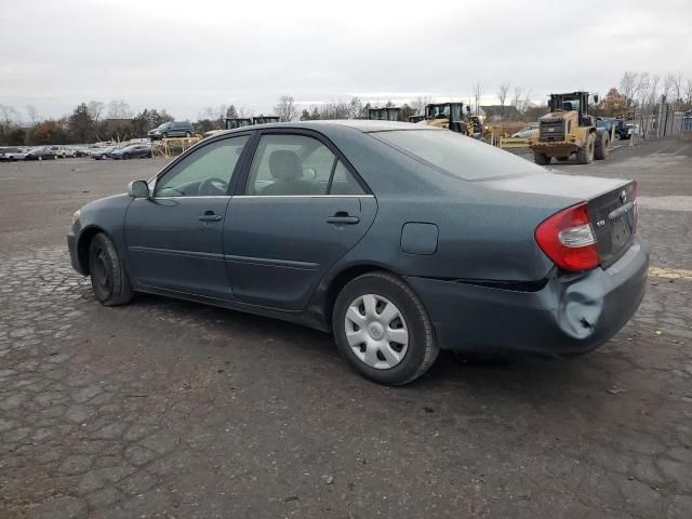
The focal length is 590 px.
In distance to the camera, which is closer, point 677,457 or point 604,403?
point 677,457

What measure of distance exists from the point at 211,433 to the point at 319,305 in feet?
3.35

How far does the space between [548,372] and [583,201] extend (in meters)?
1.17

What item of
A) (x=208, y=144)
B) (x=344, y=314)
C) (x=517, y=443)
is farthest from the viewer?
(x=208, y=144)

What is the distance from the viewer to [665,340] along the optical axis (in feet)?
13.2

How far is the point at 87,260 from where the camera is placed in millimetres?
5406

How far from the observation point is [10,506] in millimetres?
2451

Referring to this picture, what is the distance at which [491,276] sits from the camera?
2914 millimetres

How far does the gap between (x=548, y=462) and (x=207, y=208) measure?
2.76m

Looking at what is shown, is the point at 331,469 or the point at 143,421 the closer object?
the point at 331,469

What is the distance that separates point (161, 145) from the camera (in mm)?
48031

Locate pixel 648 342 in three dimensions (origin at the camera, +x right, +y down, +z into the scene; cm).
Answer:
(205, 56, 399)

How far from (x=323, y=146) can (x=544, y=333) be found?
5.82 ft

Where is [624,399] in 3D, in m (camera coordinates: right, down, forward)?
(1.51, 0.76, 3.20)

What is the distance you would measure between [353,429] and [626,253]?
1.86 meters

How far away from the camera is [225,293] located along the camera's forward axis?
164 inches

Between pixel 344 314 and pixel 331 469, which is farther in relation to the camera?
pixel 344 314

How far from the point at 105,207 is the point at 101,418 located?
8.02 feet

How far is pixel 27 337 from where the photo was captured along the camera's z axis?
443 cm

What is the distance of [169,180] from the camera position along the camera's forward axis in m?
4.65

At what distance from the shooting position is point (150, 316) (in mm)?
4906

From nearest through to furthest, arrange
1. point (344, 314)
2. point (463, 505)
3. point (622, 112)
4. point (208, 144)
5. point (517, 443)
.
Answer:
point (463, 505)
point (517, 443)
point (344, 314)
point (208, 144)
point (622, 112)

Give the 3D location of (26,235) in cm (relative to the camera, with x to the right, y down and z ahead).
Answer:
(-512, -39, 942)
